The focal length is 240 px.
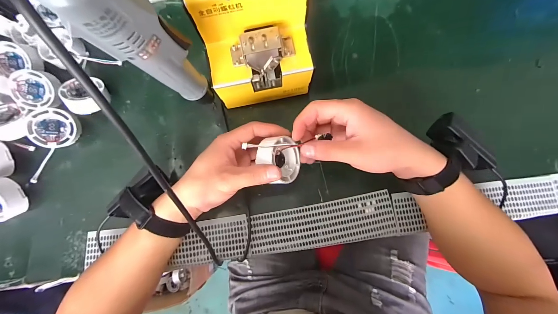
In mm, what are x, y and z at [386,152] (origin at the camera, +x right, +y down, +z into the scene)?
(109, -5, 240)

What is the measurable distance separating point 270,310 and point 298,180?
10.60 inches

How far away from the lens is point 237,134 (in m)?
0.28

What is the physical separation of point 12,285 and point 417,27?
683 mm

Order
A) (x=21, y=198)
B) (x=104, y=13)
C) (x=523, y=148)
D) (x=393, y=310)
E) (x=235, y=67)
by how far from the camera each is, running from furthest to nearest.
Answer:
(x=393, y=310) → (x=523, y=148) → (x=21, y=198) → (x=235, y=67) → (x=104, y=13)

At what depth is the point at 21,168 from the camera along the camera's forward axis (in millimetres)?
348

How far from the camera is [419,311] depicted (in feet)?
1.53

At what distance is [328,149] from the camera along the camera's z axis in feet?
0.81

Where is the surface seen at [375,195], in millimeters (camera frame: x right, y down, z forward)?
(135, 53, 331)

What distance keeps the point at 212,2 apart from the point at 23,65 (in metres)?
0.33

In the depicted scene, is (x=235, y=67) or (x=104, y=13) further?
(x=235, y=67)

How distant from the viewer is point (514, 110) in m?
0.35

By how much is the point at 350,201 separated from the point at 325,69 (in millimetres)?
202

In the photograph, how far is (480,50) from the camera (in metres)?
0.37

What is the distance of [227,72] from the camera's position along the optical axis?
11.03 inches

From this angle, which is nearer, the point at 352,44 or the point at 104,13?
the point at 104,13

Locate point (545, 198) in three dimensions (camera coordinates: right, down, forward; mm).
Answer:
(371, 58, 331)

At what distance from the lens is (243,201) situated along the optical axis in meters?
0.33

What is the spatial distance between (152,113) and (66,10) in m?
0.26

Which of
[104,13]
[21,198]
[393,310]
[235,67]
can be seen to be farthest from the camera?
[393,310]

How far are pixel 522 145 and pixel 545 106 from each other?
6.2 cm

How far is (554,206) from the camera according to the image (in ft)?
1.07

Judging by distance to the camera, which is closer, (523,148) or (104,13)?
(104,13)
